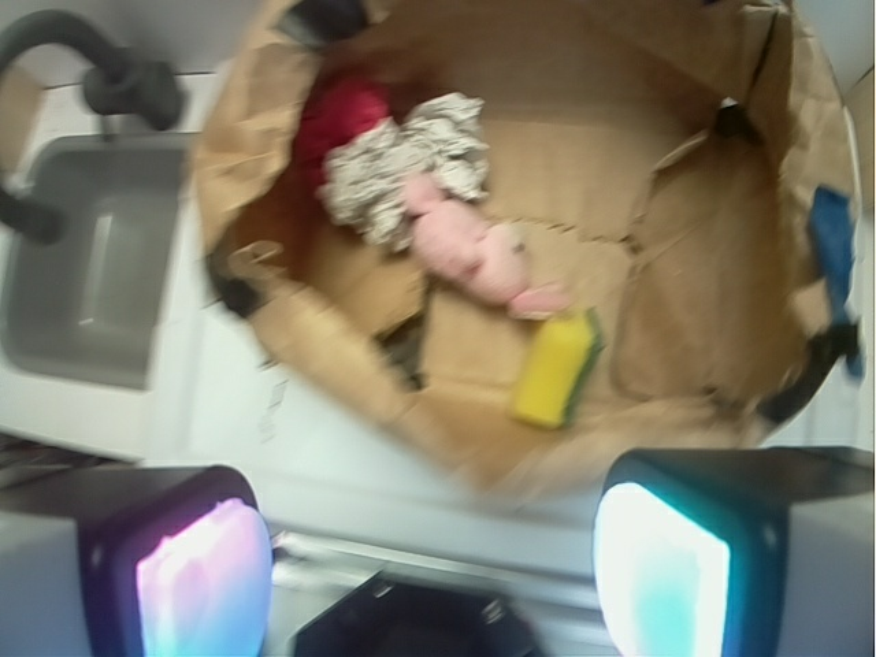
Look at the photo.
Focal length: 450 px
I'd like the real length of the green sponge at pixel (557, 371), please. 0.059 metres.
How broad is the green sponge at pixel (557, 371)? 0.028 metres.
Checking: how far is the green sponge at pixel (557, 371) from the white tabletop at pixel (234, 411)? 0.191 metres.
